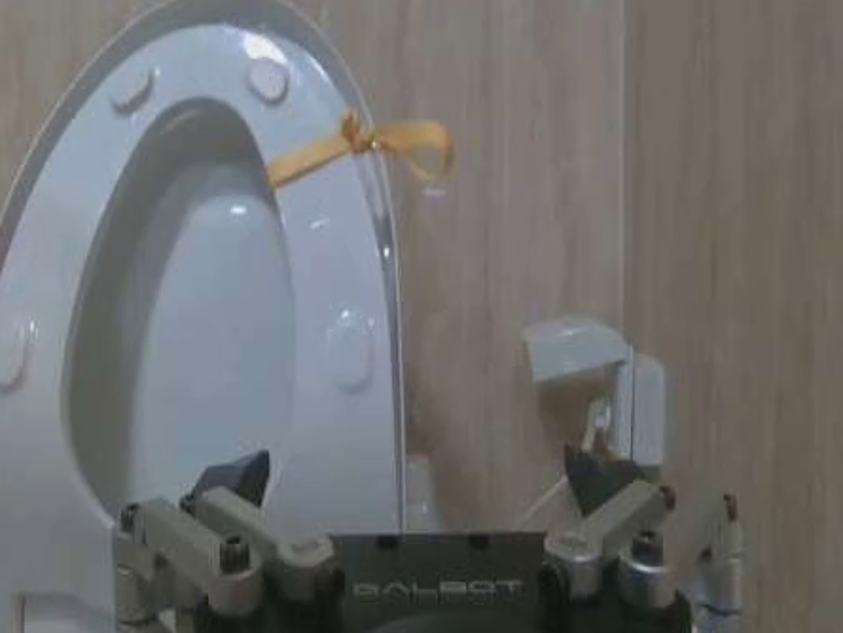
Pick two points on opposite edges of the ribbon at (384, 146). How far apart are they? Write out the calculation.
Actual size ≈ 13.9 cm
Edge pixels: (295, 150), (452, 144)
Size in the image = √((452 − 295)² + (150 − 144)²) = 157 px
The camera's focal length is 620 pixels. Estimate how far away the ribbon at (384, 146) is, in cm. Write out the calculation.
Depth = focal length × actual size ÷ size in the image = 620 × 13.9 ÷ 157 = 54.9 cm
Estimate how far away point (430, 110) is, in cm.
85.6
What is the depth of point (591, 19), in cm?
84.3
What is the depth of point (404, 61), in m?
0.857
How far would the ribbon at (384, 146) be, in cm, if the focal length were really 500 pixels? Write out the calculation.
Depth = focal length × actual size ÷ size in the image = 500 × 13.9 ÷ 157 = 44.3 cm
